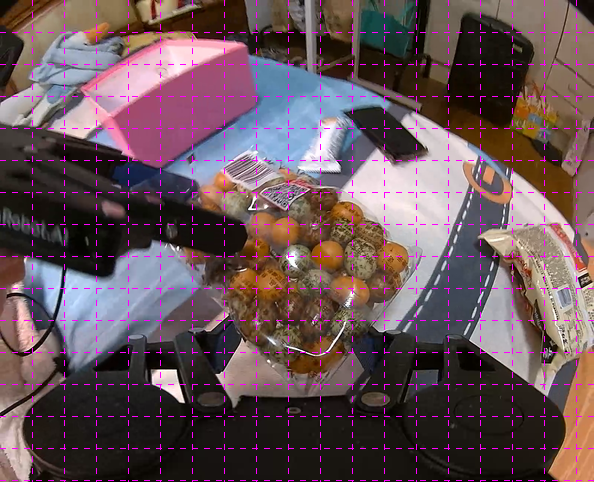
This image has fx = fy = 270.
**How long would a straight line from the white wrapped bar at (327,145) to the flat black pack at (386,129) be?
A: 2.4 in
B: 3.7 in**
B: 3.7 in

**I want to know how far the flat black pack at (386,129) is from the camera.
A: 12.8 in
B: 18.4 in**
A: 12.8 in

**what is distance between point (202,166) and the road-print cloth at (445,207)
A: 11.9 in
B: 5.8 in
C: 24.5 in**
A: 11.9 in

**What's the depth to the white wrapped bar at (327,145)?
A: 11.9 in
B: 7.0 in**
A: 11.9 in

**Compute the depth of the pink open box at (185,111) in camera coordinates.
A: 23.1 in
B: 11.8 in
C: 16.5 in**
B: 11.8 in

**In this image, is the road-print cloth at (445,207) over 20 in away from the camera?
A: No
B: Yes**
A: No

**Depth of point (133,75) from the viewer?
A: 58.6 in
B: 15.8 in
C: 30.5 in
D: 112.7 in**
B: 15.8 in

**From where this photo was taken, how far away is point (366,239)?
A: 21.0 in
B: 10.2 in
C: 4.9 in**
C: 4.9 in

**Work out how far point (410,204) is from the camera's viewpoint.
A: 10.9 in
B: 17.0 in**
A: 10.9 in

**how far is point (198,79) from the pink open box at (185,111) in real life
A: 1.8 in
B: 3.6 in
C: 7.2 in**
A: 1.8 in

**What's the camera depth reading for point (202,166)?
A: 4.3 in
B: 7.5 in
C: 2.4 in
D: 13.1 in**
D: 13.1 in

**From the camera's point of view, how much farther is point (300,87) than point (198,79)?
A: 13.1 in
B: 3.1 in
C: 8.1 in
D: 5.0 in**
D: 5.0 in

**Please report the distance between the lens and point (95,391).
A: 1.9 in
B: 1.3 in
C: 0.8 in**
A: 1.9 in

